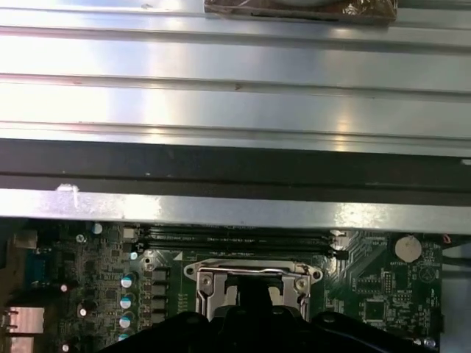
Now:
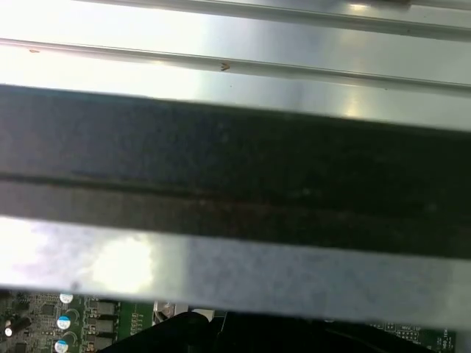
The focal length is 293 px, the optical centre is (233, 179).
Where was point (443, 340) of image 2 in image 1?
[431, 299]
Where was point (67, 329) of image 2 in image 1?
[127, 309]
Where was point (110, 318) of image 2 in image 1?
[161, 298]
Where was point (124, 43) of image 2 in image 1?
[153, 73]
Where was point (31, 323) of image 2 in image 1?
[97, 306]
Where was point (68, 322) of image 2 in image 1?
[129, 302]
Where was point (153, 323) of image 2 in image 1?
[197, 300]
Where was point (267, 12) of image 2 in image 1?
[270, 40]
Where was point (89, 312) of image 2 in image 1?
[143, 294]
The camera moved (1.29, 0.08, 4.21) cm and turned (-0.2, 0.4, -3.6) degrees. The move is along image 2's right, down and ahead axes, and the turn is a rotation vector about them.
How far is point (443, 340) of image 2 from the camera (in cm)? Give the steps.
Same point in image 1: (431, 299)
Lens distortion: small
With the camera's turn undone = (431, 299) rotated by (0.2, -0.4, 3.6) degrees = (420, 309)
Parallax in y = 309 - 340 = -31 px
Pixels from centre = 309 - 179 = 130 px
Depth = (focal length · move down - pixels from centre · move ahead) / parallax = (293 · 0.08 - 130 · 4.21) / (-31) = (23.44 - 547.3) / (-31) = -523.86 / (-31) = 16.9 cm
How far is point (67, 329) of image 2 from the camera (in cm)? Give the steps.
Same point in image 1: (127, 309)
Lens distortion: small
With the camera's turn undone = (127, 309) rotated by (0.2, -0.4, 3.6) degrees = (117, 301)
Parallax in x = 117 - 67 = 50 px
Pixels from centre = 117 - 233 = -116 px
Depth = (focal length · move right - pixels from centre · move ahead) / parallax = (293 · 1.29 - (-116) · 4.21) / 50 = (377.97 - (-488.36)) / 50 = 866.33 / 50 = 17.3 cm
